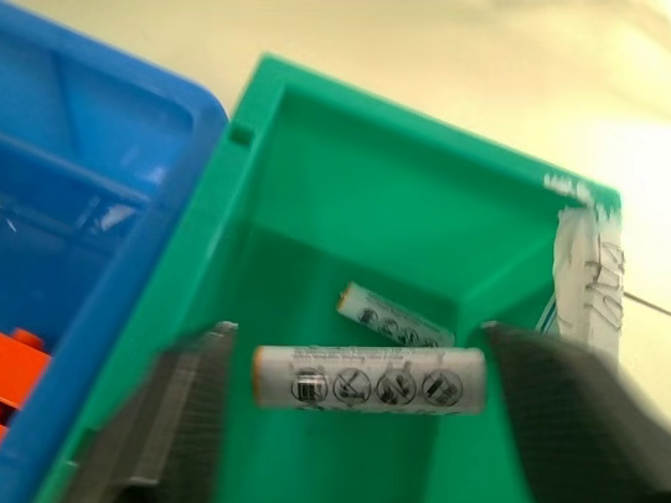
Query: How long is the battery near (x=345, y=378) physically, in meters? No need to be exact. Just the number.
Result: 0.05
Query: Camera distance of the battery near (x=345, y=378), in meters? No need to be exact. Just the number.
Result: 0.11
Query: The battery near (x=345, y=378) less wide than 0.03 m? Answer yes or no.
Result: yes
